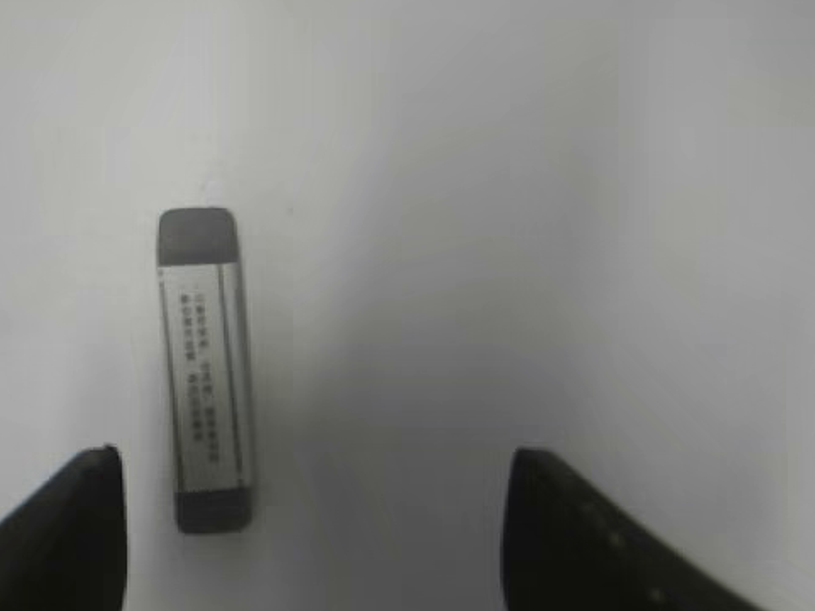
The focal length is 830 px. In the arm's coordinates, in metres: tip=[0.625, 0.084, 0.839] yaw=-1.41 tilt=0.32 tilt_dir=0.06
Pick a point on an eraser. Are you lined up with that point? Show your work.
Eraser: at (205, 371)
Spot straight below the gripper: (298, 441)
Gap right in the picture ≈ -0.019 m
Gap up in the picture ≈ 0.016 m
Picture right, in the arm's axes = (cos(yaw), sin(yaw)) = (cos(-1.41), sin(-1.41)) = (0.160, -0.987)
Picture up, in the arm's axes = (-sin(yaw), cos(yaw)) = (0.987, 0.160)
Move = gap right × picture right + gap up × picture up = -0.019 × (0.160, -0.987) + 0.016 × (0.987, 0.160) = (0.013, 0.021) m
New position = tip + move = (0.625, 0.084) + (0.013, 0.021) = (0.638, 0.105) m
Distance to move = √(0.013² + 0.021²) = 0.025 m
Lined up (within 0.02 m)? 0.025 ≥ 0.02, so no
